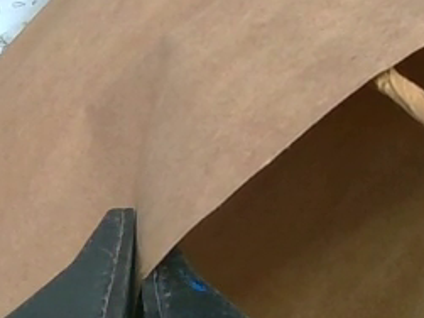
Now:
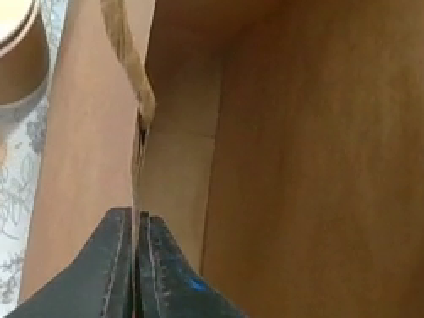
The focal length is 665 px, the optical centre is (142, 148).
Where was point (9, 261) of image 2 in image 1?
out of view
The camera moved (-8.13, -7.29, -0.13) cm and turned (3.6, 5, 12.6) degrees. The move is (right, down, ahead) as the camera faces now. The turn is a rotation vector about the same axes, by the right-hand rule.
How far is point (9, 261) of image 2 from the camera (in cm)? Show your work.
In image 1: out of view, so can't triangulate
Depth ≈ 44.4 cm
